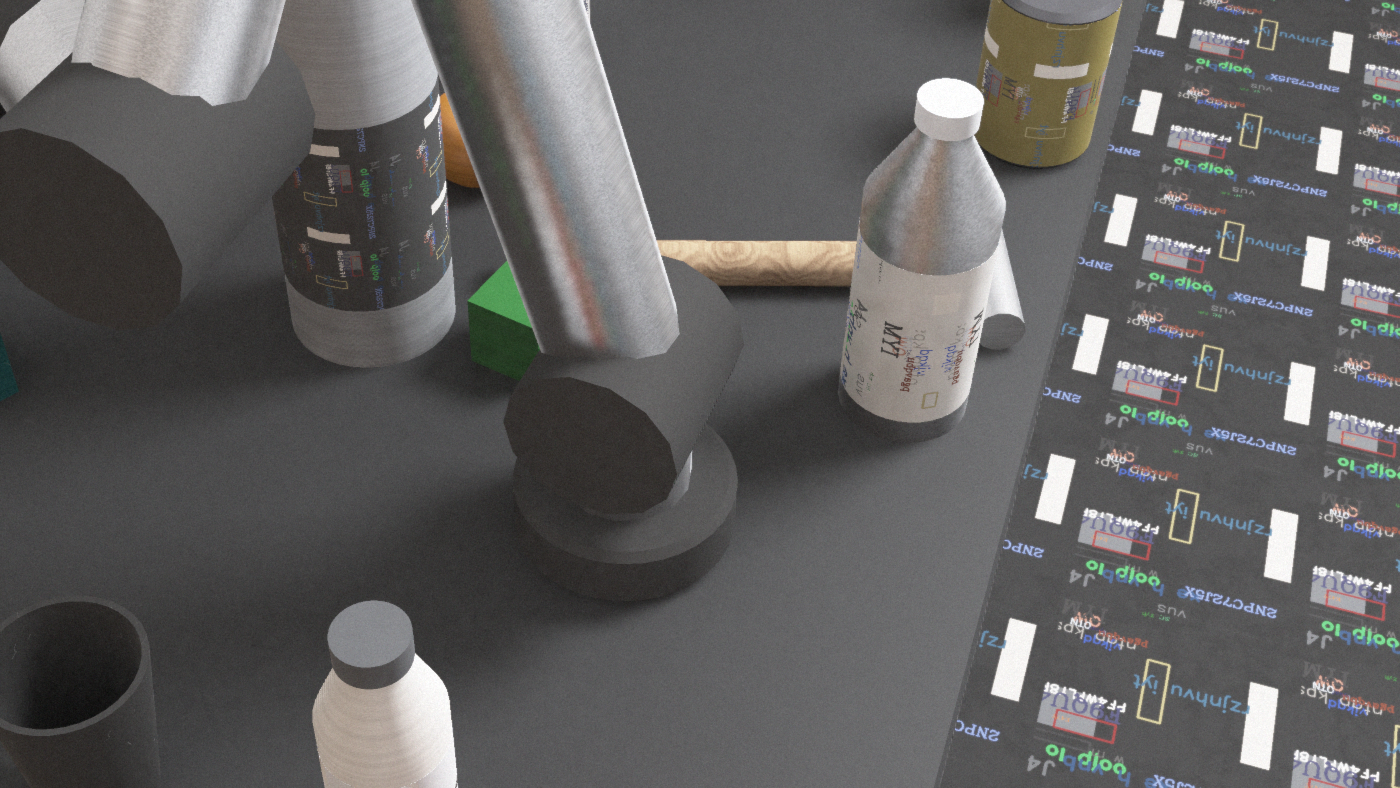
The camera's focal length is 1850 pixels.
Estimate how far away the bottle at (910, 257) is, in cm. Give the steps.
True size ≈ 6.6 cm
Opposite edges: (856, 247), (992, 273)
Size in pixels = sqrt((992 - 856)^2 + (273 - 247)^2) = 138 px
Depth = focal length * true size / size in pixels = 1850 * 6.6 / 138 = 88.5 cm
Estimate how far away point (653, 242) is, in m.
0.789
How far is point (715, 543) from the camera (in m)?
0.869
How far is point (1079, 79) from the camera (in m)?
1.068
